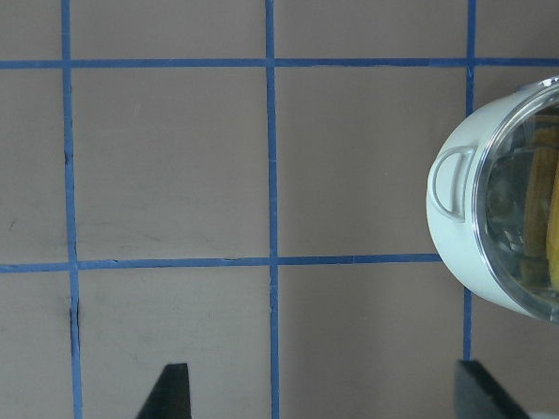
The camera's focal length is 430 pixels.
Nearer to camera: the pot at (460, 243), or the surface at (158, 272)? the pot at (460, 243)
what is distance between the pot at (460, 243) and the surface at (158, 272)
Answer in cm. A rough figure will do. approx. 34 cm
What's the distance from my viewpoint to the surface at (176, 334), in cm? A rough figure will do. approx. 53 cm
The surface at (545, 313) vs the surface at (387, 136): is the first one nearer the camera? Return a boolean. true
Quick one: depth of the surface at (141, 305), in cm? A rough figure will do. approx. 53 cm
